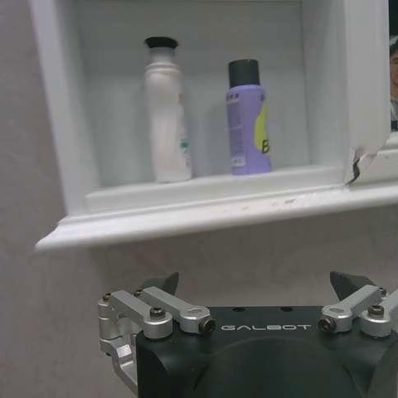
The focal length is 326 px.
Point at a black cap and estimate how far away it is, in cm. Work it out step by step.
Position in the image: (161, 42)
Edge pixels: (145, 41), (177, 43)
Span in the image = √((177 − 145)² + (43 − 41)²) = 32 px
Real span ≈ 3.1 cm
Distance from the camera = focal length × real span / span in the image = 326 × 3.1 / 32 = 31.6 cm
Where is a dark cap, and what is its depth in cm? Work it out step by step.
Position in the image: (244, 73)
Edge pixels: (228, 74), (258, 71)
Span in the image = √((258 − 228)² + (74 − 71)²) = 30 px
Real span ≈ 3.1 cm
Distance from the camera = focal length × real span / span in the image = 326 × 3.1 / 30 = 33.7 cm
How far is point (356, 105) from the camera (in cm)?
31.5
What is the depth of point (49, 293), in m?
0.38
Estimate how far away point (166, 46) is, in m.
0.32
